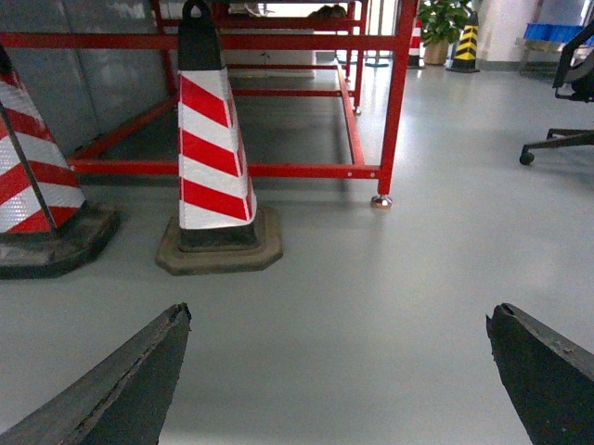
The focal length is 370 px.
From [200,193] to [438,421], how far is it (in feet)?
2.528

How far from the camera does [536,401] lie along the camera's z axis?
81mm

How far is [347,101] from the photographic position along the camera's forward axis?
2252 millimetres

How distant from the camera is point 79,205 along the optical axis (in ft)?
3.752

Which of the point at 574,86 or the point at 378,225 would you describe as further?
the point at 574,86

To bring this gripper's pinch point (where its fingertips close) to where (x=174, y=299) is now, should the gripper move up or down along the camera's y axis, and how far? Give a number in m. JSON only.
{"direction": "down", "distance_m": 0.153}

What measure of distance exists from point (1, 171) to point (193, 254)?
0.524 meters

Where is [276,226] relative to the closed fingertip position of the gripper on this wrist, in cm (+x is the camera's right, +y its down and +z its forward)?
(-9.9, -3.7, 110.6)

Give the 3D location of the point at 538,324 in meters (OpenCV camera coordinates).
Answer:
(0.053, 0.021, 0.084)

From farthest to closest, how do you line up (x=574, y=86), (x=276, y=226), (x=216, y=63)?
(x=574, y=86), (x=276, y=226), (x=216, y=63)

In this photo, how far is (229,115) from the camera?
943mm

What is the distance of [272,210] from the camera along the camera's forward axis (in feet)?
4.242

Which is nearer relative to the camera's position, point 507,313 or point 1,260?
point 507,313

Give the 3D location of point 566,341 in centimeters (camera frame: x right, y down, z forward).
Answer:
(5.5, 2.3, 7.8)

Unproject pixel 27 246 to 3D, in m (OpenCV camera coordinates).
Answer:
(-0.770, 0.042, 1.027)

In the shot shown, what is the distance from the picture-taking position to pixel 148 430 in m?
0.083

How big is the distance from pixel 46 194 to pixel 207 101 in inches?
20.61

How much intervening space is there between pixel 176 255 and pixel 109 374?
1.038m

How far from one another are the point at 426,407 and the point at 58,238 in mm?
1040

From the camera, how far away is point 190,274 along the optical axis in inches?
40.64

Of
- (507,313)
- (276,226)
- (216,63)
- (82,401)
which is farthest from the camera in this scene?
(276,226)

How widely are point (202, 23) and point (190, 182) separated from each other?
38.5 cm

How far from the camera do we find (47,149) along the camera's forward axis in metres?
1.030

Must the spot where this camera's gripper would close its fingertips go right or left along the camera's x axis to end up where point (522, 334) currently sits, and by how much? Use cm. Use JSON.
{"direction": "right", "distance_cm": 4.0}

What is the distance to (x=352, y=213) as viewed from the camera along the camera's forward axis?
134.3cm

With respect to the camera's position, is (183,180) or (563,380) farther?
(183,180)

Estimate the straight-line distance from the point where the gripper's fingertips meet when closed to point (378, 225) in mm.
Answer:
1189
